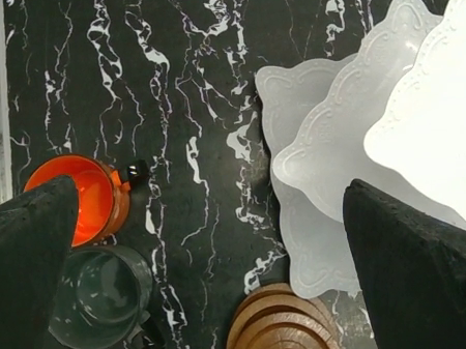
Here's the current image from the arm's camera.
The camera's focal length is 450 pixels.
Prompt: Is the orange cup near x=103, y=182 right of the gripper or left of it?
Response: Left.

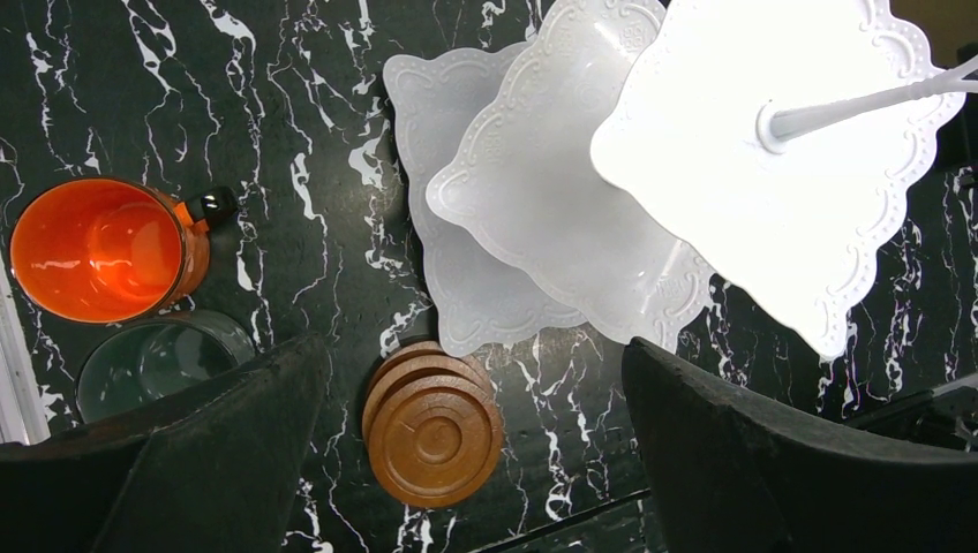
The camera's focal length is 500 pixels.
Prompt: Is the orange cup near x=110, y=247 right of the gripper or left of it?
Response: Left.

